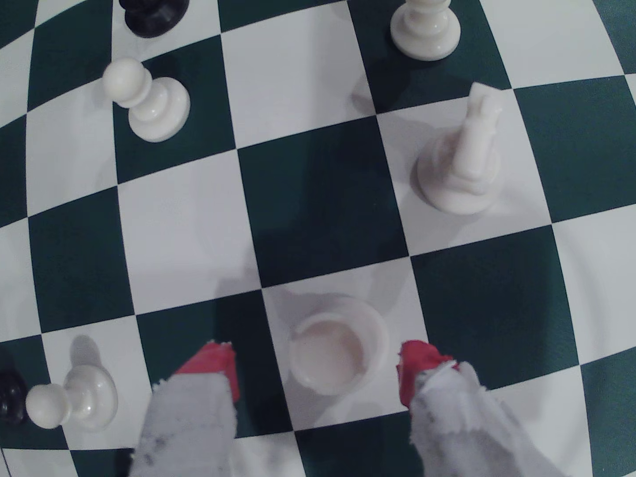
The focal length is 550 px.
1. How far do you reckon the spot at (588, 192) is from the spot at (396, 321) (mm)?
Best guess: 61 millimetres.
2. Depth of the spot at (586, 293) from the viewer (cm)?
Estimated at 12.5 centimetres.
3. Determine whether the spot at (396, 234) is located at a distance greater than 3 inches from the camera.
yep
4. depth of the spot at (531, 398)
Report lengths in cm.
I'd estimate 12.4 centimetres.
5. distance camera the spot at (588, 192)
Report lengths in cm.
Estimated at 12.8 centimetres.
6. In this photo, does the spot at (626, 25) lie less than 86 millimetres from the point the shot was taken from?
nope
